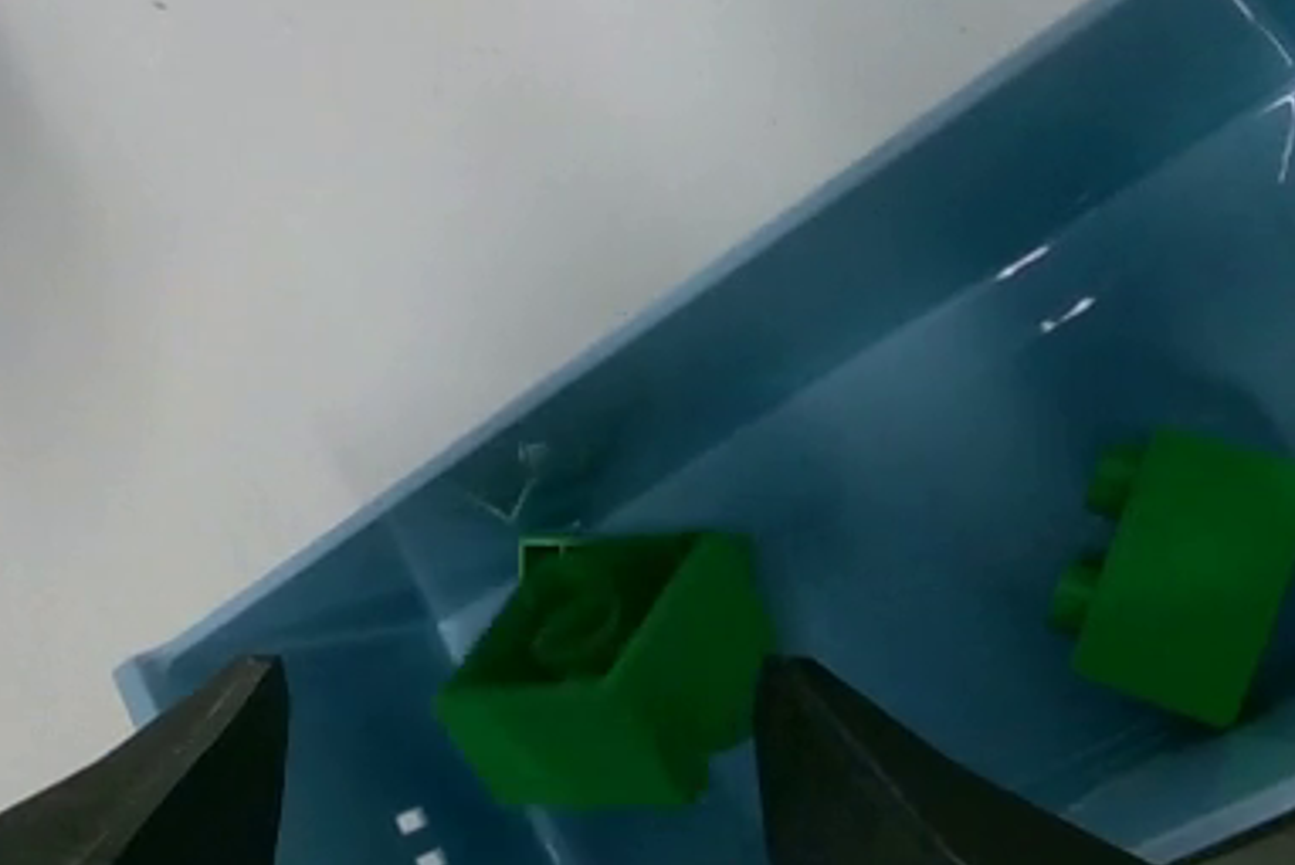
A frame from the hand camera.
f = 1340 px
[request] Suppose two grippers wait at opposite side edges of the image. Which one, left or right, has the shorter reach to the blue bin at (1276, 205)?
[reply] Right.
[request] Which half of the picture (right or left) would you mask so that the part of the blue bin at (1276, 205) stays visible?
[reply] Left.
